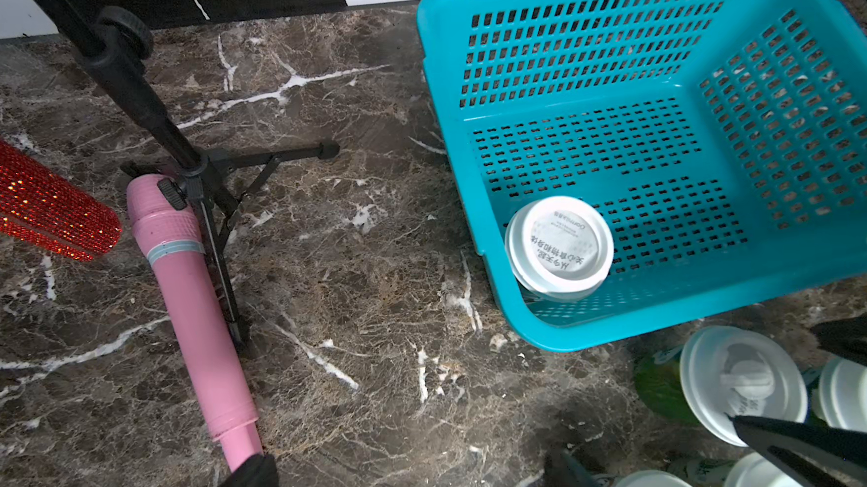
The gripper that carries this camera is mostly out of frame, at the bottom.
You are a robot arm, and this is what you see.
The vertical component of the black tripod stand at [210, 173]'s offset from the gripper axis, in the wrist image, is 46 millimeters up.
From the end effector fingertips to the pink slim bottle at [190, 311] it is 221 millimeters.
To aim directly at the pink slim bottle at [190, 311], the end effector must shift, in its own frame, down.
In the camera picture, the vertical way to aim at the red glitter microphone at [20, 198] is up.
